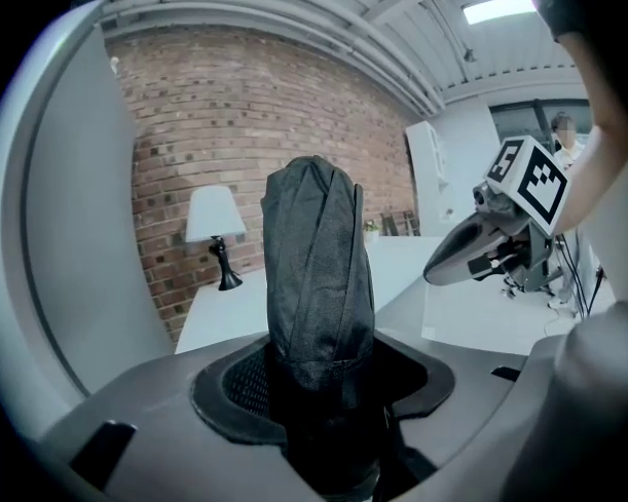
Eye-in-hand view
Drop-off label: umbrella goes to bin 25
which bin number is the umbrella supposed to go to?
Bin 25
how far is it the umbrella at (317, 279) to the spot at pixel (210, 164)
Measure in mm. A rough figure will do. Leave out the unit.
794
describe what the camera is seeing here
A wrist or gripper camera view shows a black fabric item, likely a folded umbrella, upright in front of the lens, with a white table, a lamp, a brick wall and another gripper device with printed markers in the background.
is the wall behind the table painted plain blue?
No, it's a brick wall.
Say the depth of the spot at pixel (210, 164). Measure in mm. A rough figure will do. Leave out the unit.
582
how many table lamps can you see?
Just one
